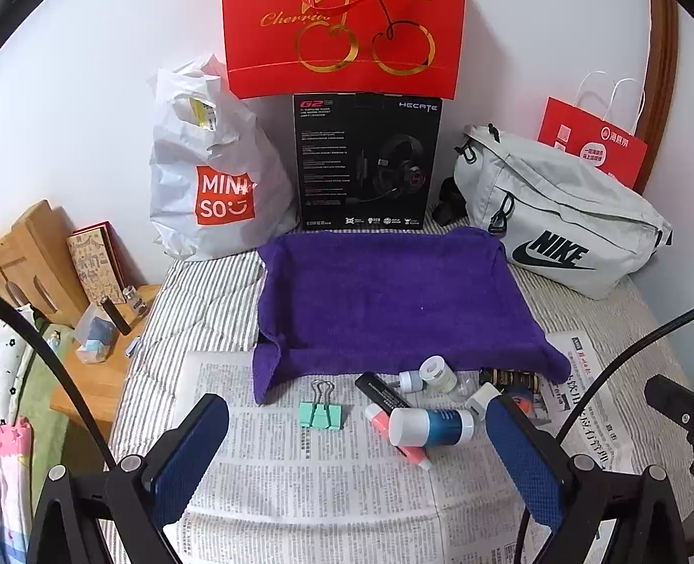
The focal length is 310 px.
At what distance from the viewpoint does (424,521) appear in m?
0.206

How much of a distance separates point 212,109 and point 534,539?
553mm

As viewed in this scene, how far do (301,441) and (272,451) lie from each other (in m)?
0.031

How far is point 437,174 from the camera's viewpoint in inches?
21.71

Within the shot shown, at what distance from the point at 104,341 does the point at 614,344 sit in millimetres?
983

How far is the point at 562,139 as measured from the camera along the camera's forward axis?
15.96 inches

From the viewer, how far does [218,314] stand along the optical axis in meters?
0.391

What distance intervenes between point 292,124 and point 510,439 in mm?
496

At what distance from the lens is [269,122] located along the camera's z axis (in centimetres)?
44.4

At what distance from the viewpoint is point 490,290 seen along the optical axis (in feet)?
1.353

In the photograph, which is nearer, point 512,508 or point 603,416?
point 512,508

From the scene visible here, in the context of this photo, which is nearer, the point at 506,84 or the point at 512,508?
the point at 512,508

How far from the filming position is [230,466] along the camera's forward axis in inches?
9.68

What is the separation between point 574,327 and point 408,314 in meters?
0.264

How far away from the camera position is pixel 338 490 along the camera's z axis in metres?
0.233

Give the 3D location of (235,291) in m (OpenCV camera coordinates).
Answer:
(-0.160, 0.011, 0.424)

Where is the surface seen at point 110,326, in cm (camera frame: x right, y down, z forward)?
(-54.9, 8.9, 55.5)

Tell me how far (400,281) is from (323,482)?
10.98 inches

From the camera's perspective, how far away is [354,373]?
1.060 ft

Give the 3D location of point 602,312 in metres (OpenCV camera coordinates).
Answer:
(0.430, 0.040, 0.387)

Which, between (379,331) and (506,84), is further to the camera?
(506,84)

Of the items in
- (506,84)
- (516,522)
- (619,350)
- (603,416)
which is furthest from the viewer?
(506,84)

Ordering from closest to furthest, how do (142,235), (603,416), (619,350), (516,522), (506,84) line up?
(516,522), (603,416), (619,350), (506,84), (142,235)
